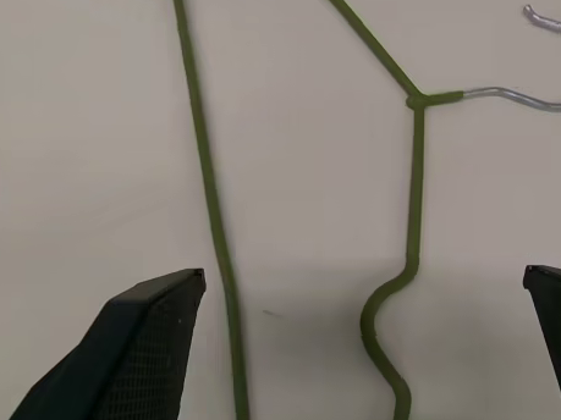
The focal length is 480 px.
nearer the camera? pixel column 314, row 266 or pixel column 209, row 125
Pixel column 314, row 266
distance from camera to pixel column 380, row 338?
~0.134 m
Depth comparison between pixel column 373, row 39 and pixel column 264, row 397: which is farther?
Pixel column 373, row 39
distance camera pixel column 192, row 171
~0.163 m
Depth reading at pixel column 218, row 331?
~0.138 m
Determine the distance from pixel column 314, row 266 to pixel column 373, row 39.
~0.099 m
